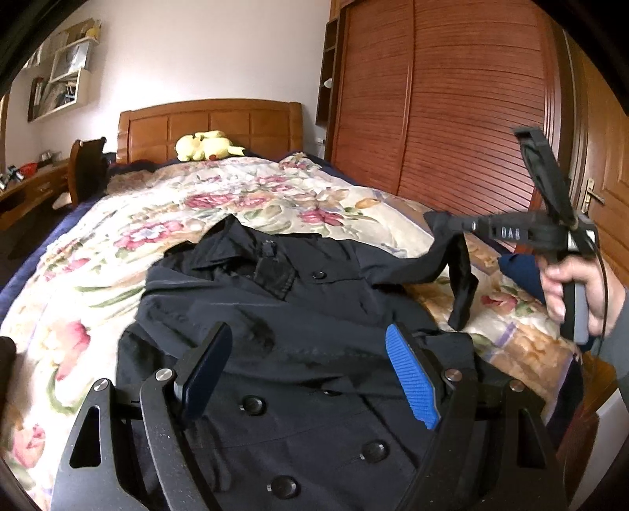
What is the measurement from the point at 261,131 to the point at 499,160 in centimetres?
153.7

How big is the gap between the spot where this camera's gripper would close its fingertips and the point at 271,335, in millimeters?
182

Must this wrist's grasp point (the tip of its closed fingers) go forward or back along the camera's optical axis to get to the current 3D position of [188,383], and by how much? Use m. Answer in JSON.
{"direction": "back", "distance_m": 0.062}

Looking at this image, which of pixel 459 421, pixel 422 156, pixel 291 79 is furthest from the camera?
pixel 291 79

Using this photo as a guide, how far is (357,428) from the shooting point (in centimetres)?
18.9

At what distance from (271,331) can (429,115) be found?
3.333ft

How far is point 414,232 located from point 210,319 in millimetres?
549

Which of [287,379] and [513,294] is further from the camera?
[513,294]

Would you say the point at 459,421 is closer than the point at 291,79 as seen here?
Yes

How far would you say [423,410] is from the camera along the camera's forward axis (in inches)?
2.66

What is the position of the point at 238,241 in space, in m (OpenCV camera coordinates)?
(-0.148, -0.050, 0.504)

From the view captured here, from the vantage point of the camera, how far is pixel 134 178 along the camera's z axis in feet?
3.51

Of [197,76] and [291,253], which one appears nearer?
[291,253]

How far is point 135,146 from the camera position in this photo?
1.22 metres

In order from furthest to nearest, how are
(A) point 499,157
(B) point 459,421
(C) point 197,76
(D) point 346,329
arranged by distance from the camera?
(C) point 197,76 > (A) point 499,157 > (D) point 346,329 > (B) point 459,421

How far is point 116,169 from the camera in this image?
108.9cm

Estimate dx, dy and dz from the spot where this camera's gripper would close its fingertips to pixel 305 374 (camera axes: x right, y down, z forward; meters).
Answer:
(-0.002, 0.080, 0.106)

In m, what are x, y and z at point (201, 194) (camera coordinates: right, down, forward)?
(-0.441, -0.291, 0.918)

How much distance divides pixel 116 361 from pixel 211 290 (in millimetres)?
183

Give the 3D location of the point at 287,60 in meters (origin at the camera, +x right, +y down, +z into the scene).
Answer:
(-0.154, -1.607, 1.410)

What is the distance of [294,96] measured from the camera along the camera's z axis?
1606 millimetres

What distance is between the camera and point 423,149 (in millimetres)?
868

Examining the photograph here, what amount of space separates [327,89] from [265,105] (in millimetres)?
500

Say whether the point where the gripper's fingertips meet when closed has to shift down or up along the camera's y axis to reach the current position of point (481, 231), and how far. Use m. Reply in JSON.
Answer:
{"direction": "up", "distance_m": 0.069}

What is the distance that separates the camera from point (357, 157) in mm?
1315

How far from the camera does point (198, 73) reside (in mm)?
1214

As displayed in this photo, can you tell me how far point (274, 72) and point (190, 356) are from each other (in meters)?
2.05
